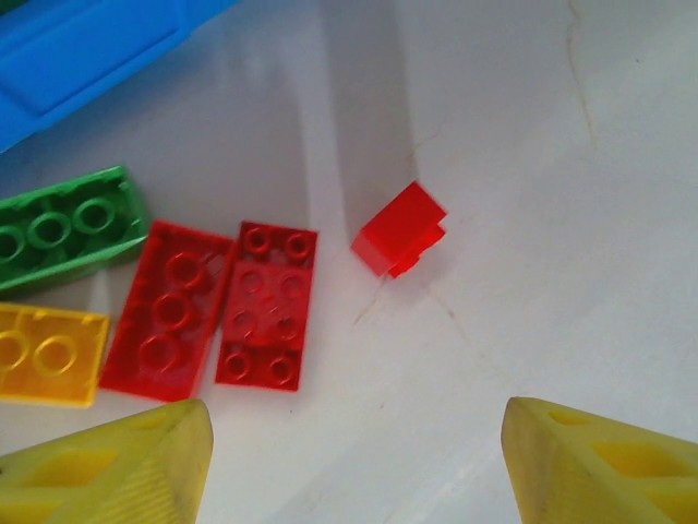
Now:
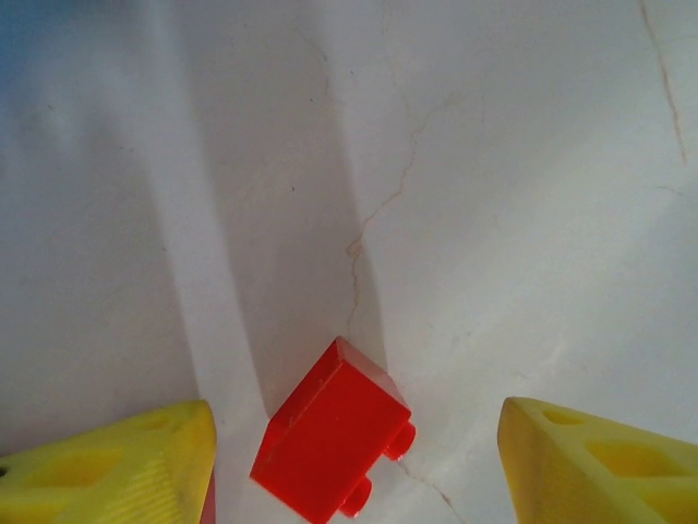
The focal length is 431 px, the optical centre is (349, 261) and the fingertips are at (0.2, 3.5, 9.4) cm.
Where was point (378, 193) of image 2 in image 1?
[425, 133]
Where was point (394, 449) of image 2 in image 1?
[429, 237]
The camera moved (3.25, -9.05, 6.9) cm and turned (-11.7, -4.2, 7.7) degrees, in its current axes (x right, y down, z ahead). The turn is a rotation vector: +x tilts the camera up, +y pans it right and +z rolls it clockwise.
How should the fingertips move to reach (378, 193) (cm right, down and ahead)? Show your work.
Same point in image 1: (425, 133)
Lens distortion: small
Corrected for the turn = (425, 133) rotated by (11.7, 4.2, -7.7) degrees = (440, 14)
Parallax in y = 14 - 193 = -179 px
Pixels from centre = 14 - 261 = -247 px
Depth = (focal length * move down - pixels from centre * move ahead) / parallax = (431 * (-9.05) - (-247) * 6.9) / (-179) = (-3900.55 - (-1704.3)) / (-179) = -2196.25 / (-179) = 12.3 cm
Right of the camera = (x - centre x) * depth / focal length = (378 - 349) * 12.3 / 431 = 0.8 cm
Down from the camera = (y - centre y) * depth / focal length = (193 - 261) * 12.3 / 431 = -1.9 cm
From the fingertips = (right, down, depth) - fingertips = (0.8, -1.9, 12.3) - (0.2, 3.5, 9.4) = (0.6, -5.4, 2.9) cm
Is that point where the fingertips would close? no
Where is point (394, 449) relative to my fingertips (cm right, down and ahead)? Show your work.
Same point in image 1: (429, 237)
Lens distortion: small
Corrected for the turn = (429, 237) rotated by (11.7, 4.2, -7.7) degrees = (455, 132)
Parallax in y = 132 - 449 = -317 px
Pixels from centre = 132 - 261 = -129 px
Depth = (focal length * move down - pixels from centre * move ahead) / parallax = (431 * (-9.05) - (-129) * 6.9) / (-317) = (-3900.55 - (-890.1)) / (-317) = -3010.45 / (-317) = 9.5 cm
Right of the camera = (x - centre x) * depth / focal length = (394 - 349) * 9.5 / 431 = 1.0 cm
Down from the camera = (y - centre y) * depth / focal length = (449 - 261) * 9.5 / 431 = 4.1 cm
From the fingertips = (right, down, depth) - fingertips = (1.0, 4.1, 9.5) - (0.2, 3.5, 9.4) = (0.8, 0.6, 0.1) cm
Is that point where the fingertips would close? yes
